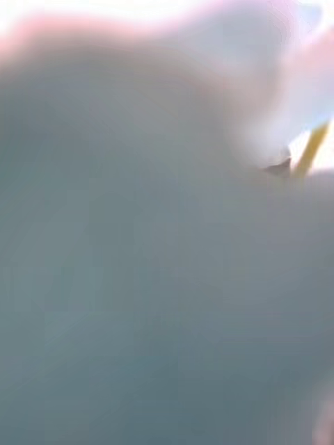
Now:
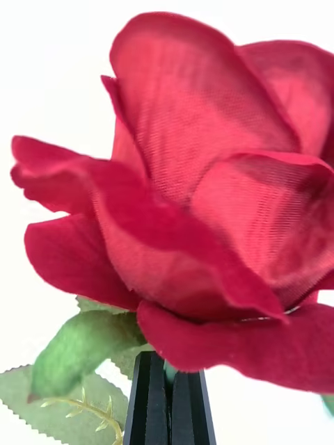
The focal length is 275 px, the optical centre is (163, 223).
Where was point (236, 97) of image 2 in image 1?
out of view
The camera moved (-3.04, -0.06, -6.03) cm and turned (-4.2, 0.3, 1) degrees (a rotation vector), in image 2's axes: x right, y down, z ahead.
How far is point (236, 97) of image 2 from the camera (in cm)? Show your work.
Match in image 1: out of view, so can't triangulate
Depth: about 10.6 cm
